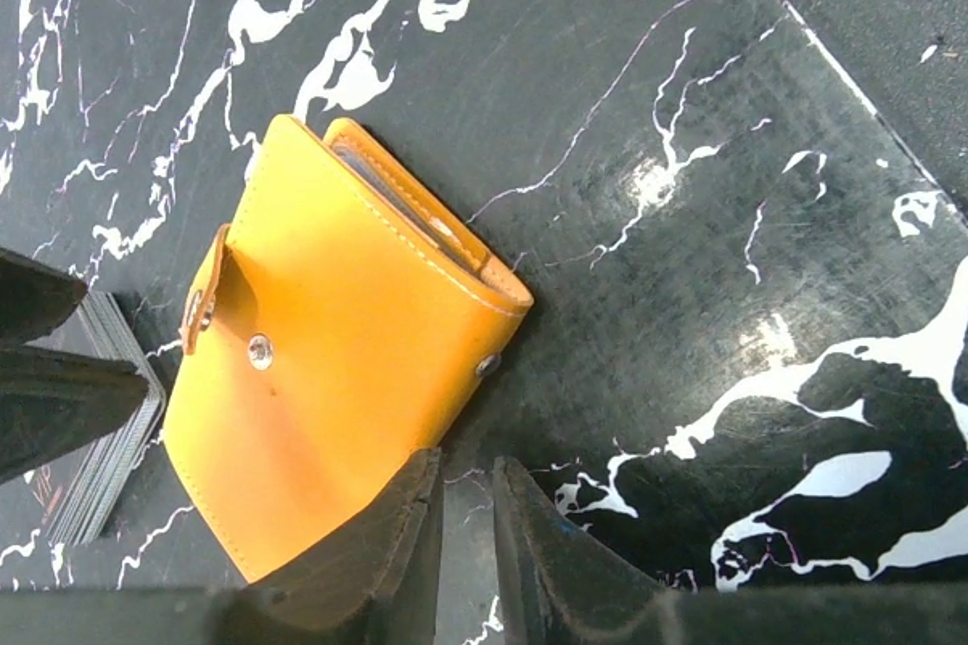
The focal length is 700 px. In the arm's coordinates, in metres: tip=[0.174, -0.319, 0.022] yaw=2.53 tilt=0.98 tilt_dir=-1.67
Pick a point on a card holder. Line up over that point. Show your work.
Card holder: at (359, 308)
Going straight down, the gripper lands at: (488, 464)
Offset right in the image ≈ -0.021 m
Offset up in the image ≈ 0.034 m
Image right, in the arm's axes = (cos(yaw), sin(yaw)) = (cos(2.53), sin(2.53)) = (-0.819, 0.574)
Image up, in the arm's axes = (-sin(yaw), cos(yaw)) = (-0.574, -0.819)
Move = offset right × image right + offset up × image up = -0.021 × (-0.819, 0.574) + 0.034 × (-0.574, -0.819) = (-0.002, -0.040) m
New position = tip + move = (0.174, -0.319) + (-0.002, -0.040) = (0.172, -0.359) m
Length of the move = √((-0.002)² + (-0.040)²) = 0.040 m
Lined up already (within 0.02 m)? 0.040 ≥ 0.02, so no
